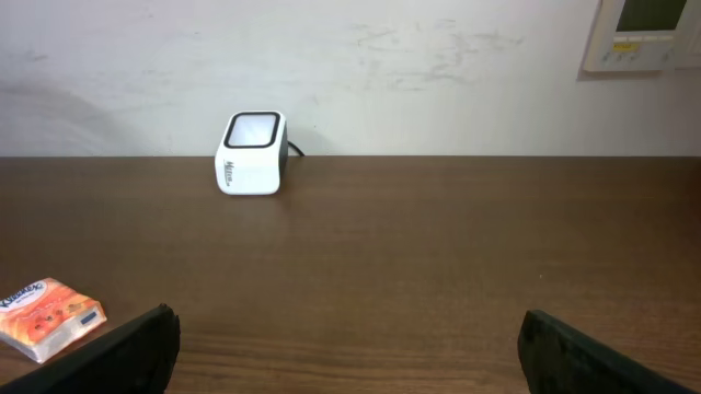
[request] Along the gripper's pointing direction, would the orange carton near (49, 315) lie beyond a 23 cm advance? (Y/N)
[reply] N
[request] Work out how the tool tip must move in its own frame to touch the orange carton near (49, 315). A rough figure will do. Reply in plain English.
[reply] Using the gripper's own axes, the move from the fingertips to the orange carton near (49, 315) is 24 cm to the left, 14 cm down and 15 cm forward.
